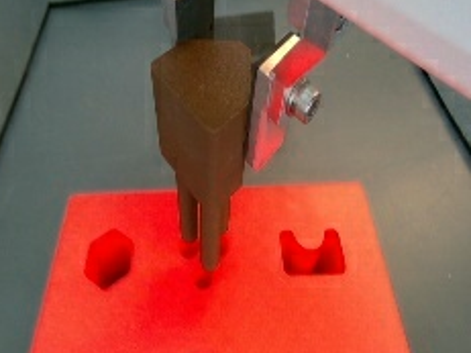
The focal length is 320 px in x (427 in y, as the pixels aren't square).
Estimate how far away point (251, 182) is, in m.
0.314
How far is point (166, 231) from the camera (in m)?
0.234
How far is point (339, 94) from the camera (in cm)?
36.6
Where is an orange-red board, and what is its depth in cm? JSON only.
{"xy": [306, 349], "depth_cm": 18.9}
